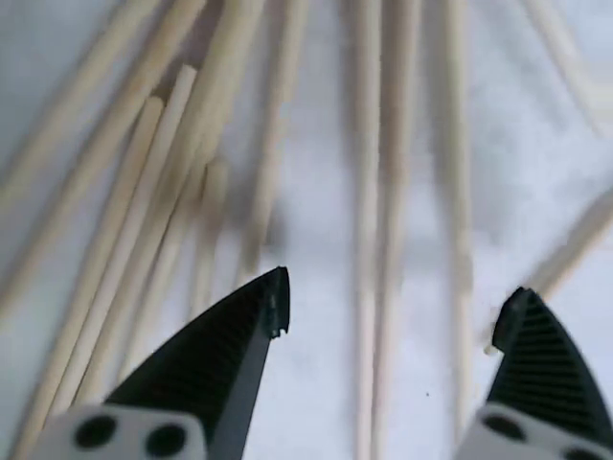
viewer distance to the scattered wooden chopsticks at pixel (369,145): 11.8 centimeters
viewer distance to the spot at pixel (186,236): 12.9 centimeters
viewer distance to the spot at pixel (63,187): 12.1 centimeters
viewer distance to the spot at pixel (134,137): 11.6 centimeters
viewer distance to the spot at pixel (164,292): 13.6 centimeters
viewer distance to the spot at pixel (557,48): 10.9 centimeters
